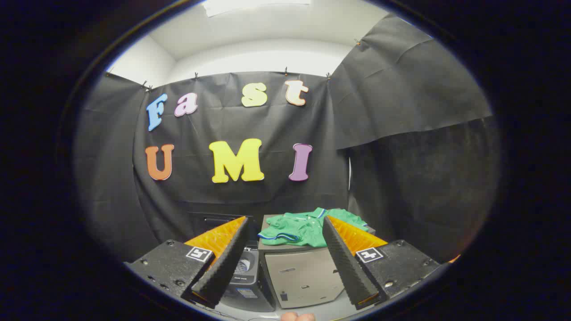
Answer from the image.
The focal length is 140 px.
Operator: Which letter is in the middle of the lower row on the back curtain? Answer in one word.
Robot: M
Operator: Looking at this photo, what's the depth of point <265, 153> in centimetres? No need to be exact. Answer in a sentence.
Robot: The distance from the camera to point <265, 153> is 95 centimetres.
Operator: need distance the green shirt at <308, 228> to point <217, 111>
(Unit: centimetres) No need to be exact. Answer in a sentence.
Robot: The distance of the green shirt at <308, 228> from point <217, 111> is about 98 centimetres.
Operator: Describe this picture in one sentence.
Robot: A fisheye view shows a gripper with orange-lined fingers in front of a green garment on a box, with colourful letters spelling "Fast UMI" on a black curtain behind.
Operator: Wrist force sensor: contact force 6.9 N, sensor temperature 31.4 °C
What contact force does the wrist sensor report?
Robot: The wrist sensor reports a contact force of 6.9 N.
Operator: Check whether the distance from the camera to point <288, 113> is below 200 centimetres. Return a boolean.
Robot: True
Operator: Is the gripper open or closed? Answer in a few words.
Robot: It is open.
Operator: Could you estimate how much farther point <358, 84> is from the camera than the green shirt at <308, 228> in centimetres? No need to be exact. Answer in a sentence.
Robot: Seen from the camera, point <358, 84> lies further off than the green shirt at <308, 228> by about 21 centimetres.
